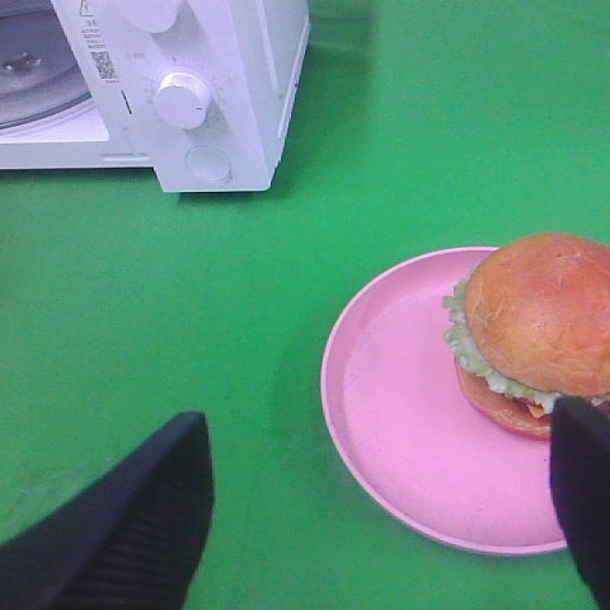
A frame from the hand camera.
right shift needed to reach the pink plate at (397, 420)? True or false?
True

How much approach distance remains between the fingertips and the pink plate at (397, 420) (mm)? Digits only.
241

